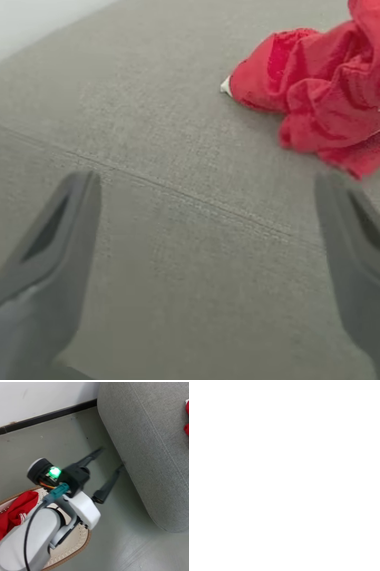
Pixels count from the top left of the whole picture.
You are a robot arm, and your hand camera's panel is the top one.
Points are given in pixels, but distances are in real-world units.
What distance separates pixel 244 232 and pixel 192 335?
0.093 meters

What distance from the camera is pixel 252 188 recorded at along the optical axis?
0.394 meters

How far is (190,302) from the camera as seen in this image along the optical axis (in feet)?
1.351

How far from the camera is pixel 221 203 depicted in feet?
1.294

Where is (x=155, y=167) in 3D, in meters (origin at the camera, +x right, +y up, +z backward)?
(-0.025, 0.017, -0.412)

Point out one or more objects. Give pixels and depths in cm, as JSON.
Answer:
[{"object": "grey seat", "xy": [196, 215], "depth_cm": 39.8}]

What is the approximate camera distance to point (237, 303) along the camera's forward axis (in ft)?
1.300

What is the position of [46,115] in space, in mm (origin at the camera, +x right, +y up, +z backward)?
(-116, 61, -448)

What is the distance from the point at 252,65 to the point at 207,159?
0.088 meters

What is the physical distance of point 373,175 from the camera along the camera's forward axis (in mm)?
395

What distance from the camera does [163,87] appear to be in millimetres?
459

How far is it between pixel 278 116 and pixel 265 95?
0.024m

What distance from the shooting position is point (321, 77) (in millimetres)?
384

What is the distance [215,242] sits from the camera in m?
0.394
